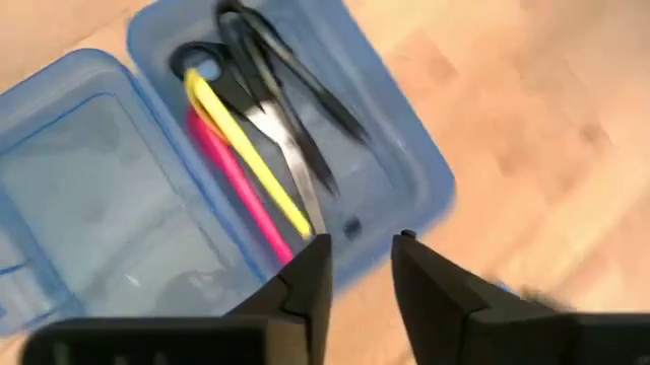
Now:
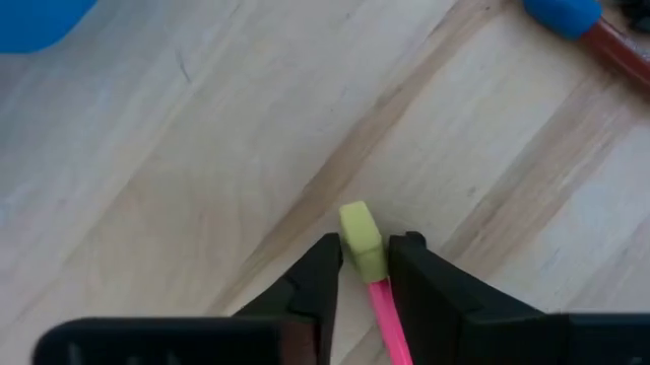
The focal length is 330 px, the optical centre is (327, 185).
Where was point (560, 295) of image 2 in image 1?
out of view
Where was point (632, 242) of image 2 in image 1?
out of view
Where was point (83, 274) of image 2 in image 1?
out of view
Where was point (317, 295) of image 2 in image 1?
on the gripper
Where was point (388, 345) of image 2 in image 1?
out of view
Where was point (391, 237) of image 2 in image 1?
on the gripper
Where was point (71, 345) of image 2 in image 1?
on the gripper
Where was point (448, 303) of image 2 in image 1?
on the gripper
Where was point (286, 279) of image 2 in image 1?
on the gripper
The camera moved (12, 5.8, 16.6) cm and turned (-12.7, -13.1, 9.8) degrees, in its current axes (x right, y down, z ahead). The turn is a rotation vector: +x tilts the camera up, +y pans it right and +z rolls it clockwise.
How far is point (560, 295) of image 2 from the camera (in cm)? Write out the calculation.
Same point in image 1: out of view, so can't triangulate
Estimated depth ≈ 9.2 cm
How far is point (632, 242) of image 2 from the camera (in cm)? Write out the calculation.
Same point in image 1: out of view, so can't triangulate
Estimated depth ≈ 8.8 cm
